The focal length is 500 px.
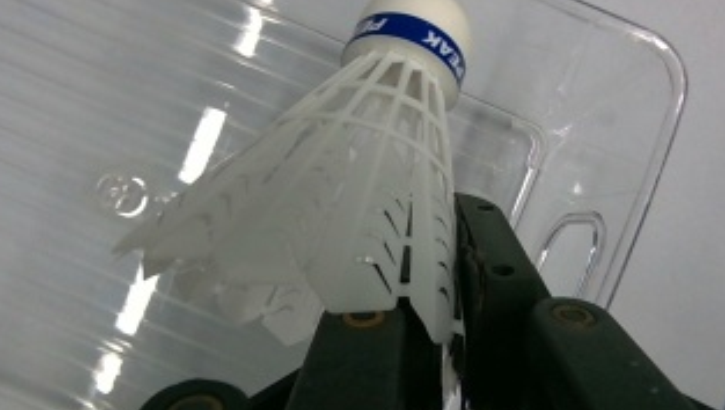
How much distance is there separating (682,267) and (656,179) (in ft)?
0.107

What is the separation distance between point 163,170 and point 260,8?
64 millimetres

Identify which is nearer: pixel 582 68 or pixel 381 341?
pixel 381 341

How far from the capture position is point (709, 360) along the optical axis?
0.169 m

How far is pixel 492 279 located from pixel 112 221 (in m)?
0.141

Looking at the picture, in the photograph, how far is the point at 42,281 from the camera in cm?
17.2

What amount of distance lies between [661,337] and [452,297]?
12.7cm

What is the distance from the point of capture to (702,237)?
6.70 inches

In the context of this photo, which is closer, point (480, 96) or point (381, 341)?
point (381, 341)

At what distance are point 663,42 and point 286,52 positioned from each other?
13.3 centimetres

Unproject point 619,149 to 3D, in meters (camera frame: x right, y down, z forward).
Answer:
(0.090, -0.020, 0.172)

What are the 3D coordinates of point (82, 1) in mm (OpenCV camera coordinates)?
(-94, -68, 176)

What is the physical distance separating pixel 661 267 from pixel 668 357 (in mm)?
32

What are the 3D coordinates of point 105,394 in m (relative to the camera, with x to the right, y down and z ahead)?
(-0.086, 0.064, 0.171)

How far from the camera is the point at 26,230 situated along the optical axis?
172mm

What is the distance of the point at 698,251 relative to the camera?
6.69 inches

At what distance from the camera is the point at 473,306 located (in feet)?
0.255

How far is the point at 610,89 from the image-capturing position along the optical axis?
0.173 meters

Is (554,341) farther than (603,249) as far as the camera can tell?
No

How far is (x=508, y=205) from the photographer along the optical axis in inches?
6.75

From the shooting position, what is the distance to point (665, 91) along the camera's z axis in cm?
17.2
